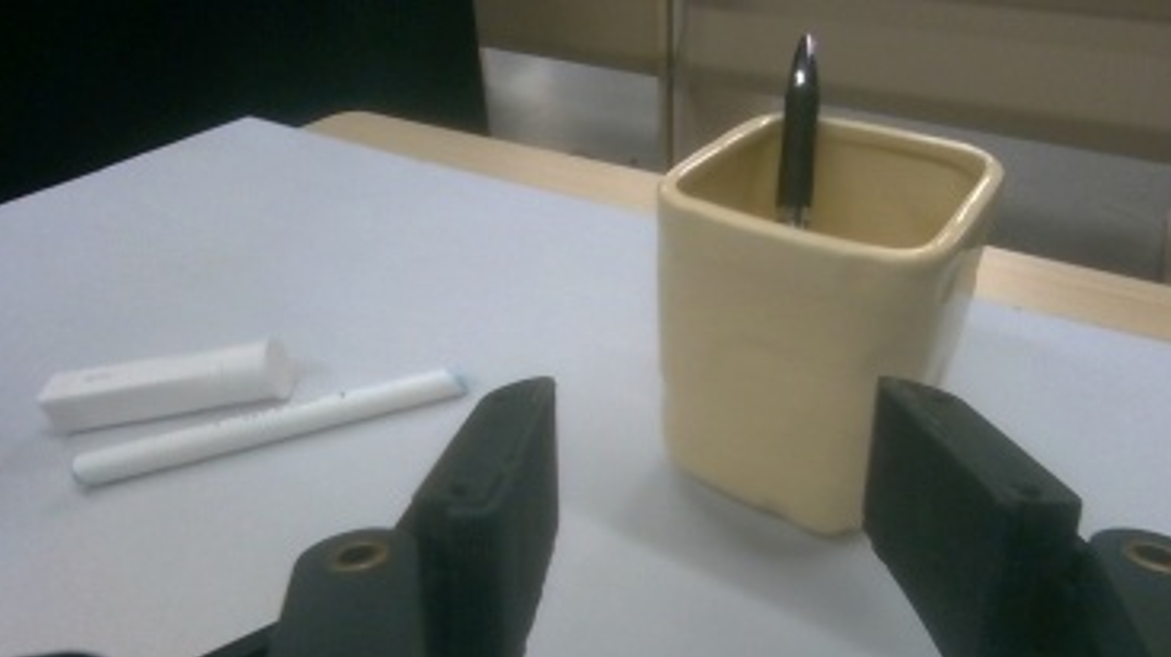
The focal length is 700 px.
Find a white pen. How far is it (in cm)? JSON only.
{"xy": [167, 451], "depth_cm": 26.6}
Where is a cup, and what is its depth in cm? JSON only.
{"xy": [812, 310], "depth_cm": 17.7}
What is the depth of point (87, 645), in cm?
21.2
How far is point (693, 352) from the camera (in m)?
0.211
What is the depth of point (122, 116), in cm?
102.2
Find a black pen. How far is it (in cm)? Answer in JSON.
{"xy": [802, 87], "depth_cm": 21.9}
